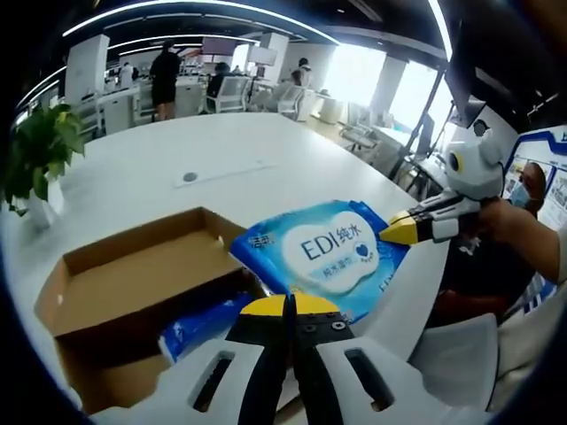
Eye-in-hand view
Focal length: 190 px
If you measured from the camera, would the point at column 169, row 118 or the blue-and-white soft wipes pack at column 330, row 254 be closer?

the blue-and-white soft wipes pack at column 330, row 254

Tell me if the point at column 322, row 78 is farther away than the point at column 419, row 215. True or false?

true

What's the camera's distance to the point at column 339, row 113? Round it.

approx. 429 cm

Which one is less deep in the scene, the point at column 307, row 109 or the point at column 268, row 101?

the point at column 268, row 101

